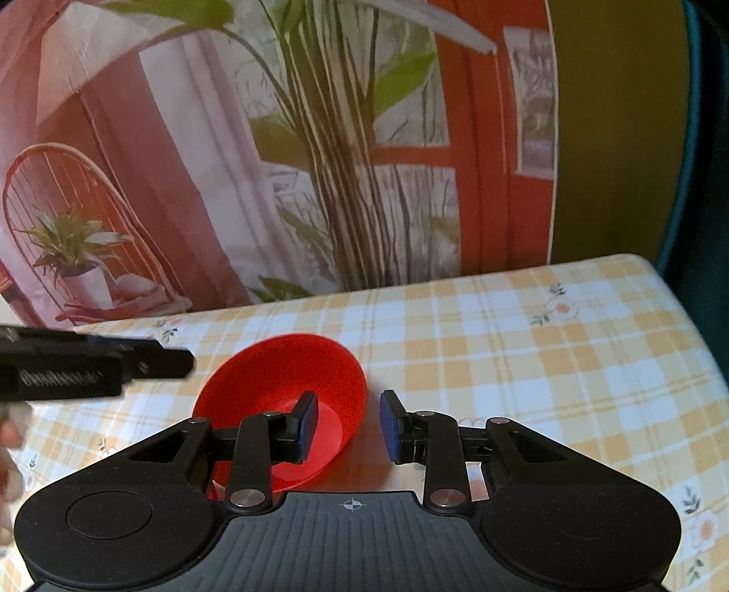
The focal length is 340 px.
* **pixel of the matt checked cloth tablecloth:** <524, 364>
